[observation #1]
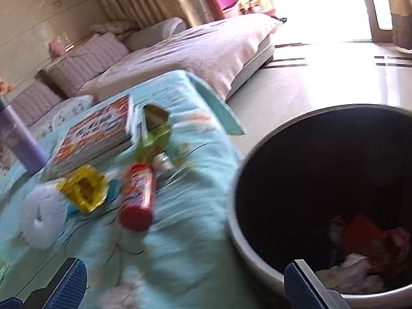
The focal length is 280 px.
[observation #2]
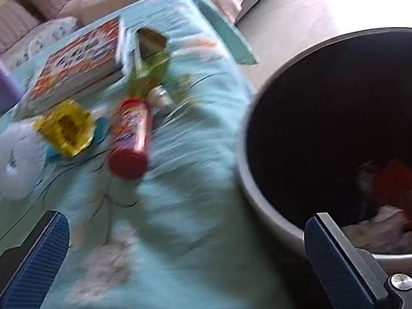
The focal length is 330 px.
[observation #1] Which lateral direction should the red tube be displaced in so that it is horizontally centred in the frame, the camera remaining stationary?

Right

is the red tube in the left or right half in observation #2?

Left

